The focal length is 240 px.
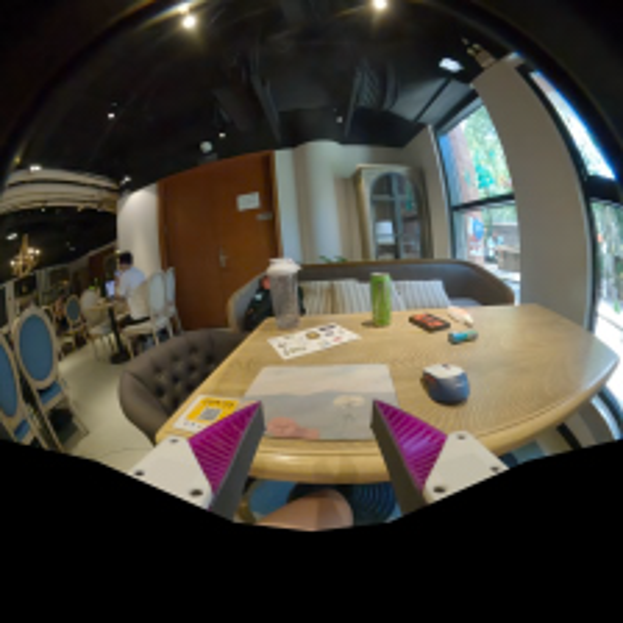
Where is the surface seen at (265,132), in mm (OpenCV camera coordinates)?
(-657, -2534, 2711)

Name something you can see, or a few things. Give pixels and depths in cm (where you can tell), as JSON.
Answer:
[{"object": "printed sheet", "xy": [312, 340], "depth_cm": 65.8}, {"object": "pale grey mouse mat", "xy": [326, 410], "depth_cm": 36.1}, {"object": "green bottle", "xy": [382, 298], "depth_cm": 68.7}, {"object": "oval wooden table", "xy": [529, 376]}, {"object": "yellow book", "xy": [204, 418], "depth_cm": 35.1}, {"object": "person", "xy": [132, 282], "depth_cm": 218.9}]

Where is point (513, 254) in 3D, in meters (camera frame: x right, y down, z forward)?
(1.690, -0.473, 1.460)

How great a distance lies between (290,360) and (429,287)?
1322 millimetres

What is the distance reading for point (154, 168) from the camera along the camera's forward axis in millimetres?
2916

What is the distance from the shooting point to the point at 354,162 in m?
3.009

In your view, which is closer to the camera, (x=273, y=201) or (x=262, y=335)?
(x=262, y=335)

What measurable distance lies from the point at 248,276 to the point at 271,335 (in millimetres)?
2882

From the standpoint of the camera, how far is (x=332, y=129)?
8.842 ft

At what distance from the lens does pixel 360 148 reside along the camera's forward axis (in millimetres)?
2979

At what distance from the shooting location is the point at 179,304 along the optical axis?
3.486 meters

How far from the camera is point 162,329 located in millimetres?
2689

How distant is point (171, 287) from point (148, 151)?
224.9 centimetres

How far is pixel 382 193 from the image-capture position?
2.698 meters

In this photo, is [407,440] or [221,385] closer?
[407,440]

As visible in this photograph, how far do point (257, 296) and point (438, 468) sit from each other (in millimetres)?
1729

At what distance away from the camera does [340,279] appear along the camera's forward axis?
1759 millimetres

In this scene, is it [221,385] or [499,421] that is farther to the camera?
[221,385]
